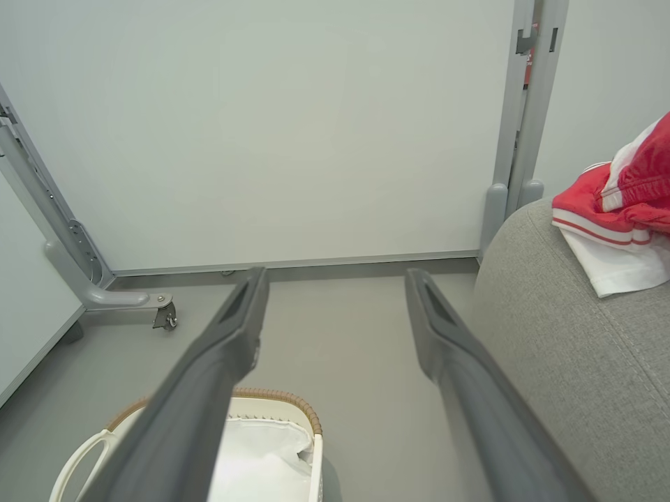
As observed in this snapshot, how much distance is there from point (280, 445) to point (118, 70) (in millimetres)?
698

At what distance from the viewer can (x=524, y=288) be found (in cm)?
36.5

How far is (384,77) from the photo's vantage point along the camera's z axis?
594mm

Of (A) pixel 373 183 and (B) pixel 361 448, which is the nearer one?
(B) pixel 361 448

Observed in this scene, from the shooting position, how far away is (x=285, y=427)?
1.526 feet

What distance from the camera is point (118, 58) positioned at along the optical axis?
1.940ft

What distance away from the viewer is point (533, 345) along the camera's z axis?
330 mm

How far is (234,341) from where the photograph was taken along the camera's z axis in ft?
0.265

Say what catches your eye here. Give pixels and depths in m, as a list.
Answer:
- seat (610, 362): 0.254 m

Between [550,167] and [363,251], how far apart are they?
1.332 ft

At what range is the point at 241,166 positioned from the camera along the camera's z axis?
69.8 cm

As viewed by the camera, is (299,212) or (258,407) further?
(299,212)

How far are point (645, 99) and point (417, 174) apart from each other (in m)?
0.402

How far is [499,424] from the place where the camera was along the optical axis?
6.1 centimetres

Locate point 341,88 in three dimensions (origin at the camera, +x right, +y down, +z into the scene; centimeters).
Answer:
(1.2, -29.0, 60.7)

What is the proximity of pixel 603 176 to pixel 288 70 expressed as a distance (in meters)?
0.494

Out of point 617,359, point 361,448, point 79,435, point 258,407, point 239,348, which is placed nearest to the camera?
point 239,348

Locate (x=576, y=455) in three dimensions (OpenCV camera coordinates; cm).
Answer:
(18.2, 15.4, 25.6)
